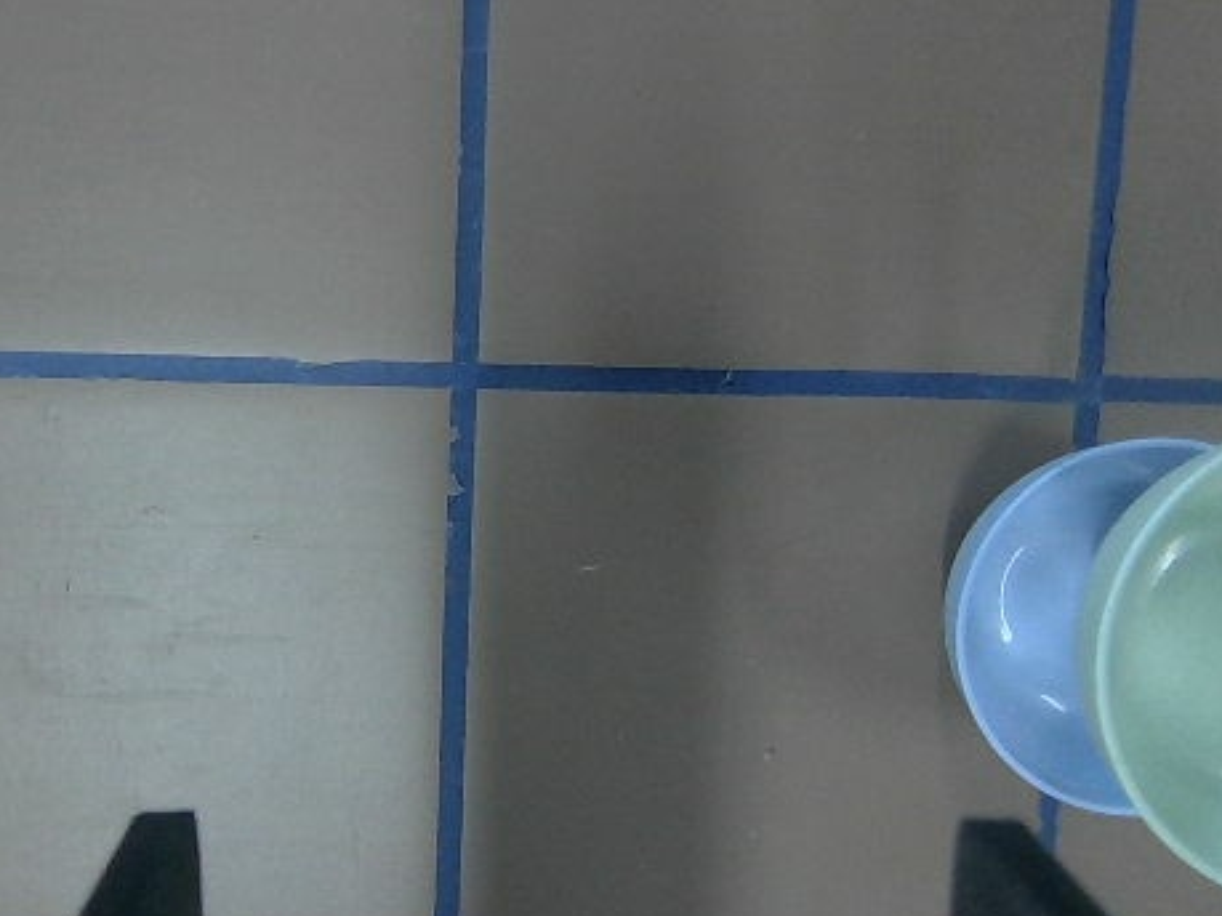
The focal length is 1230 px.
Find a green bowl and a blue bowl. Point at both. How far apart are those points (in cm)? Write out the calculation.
Green bowl: at (1178, 627), depth ≈ 46.5 cm
Blue bowl: at (1023, 560), depth ≈ 46.8 cm
Offset across the image ≈ 6.2 cm
Depth offset = 46.8 - 46.5 = 0.3 cm
Total distance = √(offset across the image² + depth offset²) = √(6.2² + 0.3²) = 6.2 cm
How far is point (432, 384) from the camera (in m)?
0.47
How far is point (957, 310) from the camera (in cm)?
47.2
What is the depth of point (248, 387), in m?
0.47
